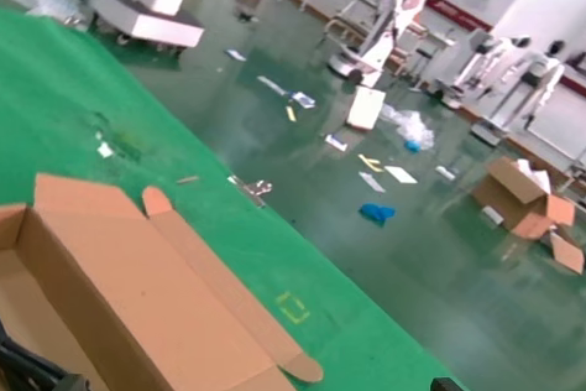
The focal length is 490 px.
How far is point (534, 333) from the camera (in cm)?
269.5
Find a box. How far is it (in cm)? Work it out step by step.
Position in the image: (529, 212)
Edges: (508, 228), (537, 185)
Apparent size = sqrt((537 - 508)^2 + (228 - 185)^2) = 52 px
Real size ≈ 40.7 cm
Distance from the camera = focal length * real size / apparent size = 490 * 40.7 / 52 = 383.5 cm
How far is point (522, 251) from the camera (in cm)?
371.4
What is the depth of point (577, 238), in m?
4.81
